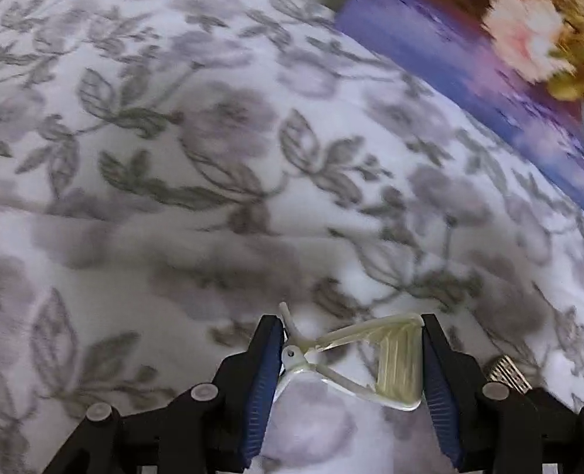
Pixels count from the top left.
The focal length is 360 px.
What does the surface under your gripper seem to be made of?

It seems to be made of soft fabric.

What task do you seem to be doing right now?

Gripping a small clip

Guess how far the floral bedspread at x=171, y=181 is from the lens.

about 190 mm

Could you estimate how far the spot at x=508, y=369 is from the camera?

about 163 mm

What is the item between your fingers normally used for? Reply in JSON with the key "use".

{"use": "holding things together by clamping them"}

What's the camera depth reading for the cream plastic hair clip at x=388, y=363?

about 121 mm

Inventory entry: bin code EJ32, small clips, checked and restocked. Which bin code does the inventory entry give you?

EJ32

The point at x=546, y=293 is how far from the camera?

about 209 mm

